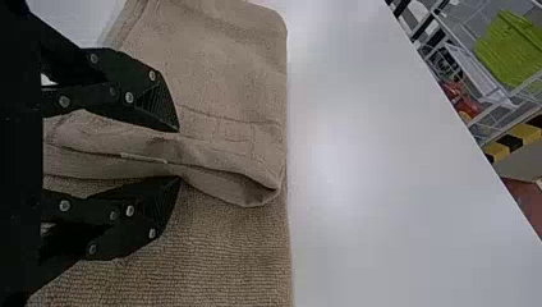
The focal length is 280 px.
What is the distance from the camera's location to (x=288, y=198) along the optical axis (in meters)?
0.232

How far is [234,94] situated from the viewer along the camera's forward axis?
0.255 m

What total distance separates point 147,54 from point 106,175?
12.1cm

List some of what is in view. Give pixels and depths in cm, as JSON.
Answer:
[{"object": "towel", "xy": [224, 70], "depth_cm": 26.8}]

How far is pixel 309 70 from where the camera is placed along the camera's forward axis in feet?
1.195

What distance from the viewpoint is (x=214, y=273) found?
171mm

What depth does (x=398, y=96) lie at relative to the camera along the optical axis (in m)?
0.418

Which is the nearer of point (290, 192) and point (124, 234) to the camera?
point (124, 234)

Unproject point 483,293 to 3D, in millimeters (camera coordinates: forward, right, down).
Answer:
(254, 193, 131)

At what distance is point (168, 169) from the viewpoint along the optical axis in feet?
0.669

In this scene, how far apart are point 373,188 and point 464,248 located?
111mm

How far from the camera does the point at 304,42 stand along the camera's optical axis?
1.328ft

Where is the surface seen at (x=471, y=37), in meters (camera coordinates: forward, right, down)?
(1.534, 1.093, -0.640)

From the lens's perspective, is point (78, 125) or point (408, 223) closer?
point (78, 125)

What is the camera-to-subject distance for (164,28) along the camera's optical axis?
27.8cm

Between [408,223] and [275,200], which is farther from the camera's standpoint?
[408,223]

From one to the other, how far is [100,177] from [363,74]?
364 mm

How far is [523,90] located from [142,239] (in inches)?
63.34
